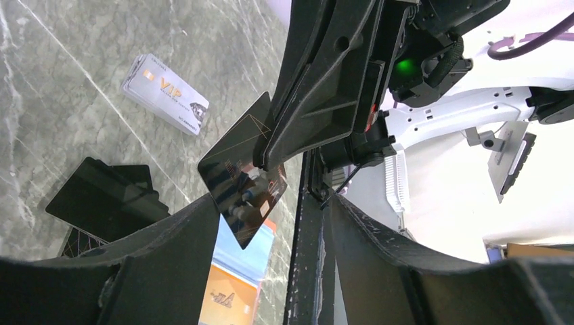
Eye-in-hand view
**Is moving the gripper left a move away from the silver card located at (166, 95)?**
no

**Image-space vertical direction needed to move the silver card located at (166, 95) onto the dark glossy card located at (244, 183): up or down?**
down

**i need to know: does the dark glossy card located at (244, 183) go farther from the camera or closer to the camera when it's moved to the silver card located at (166, 95)?**
farther

**State whether the dark glossy card located at (244, 183) appears to the left or right of the gripper in the photo.**
left

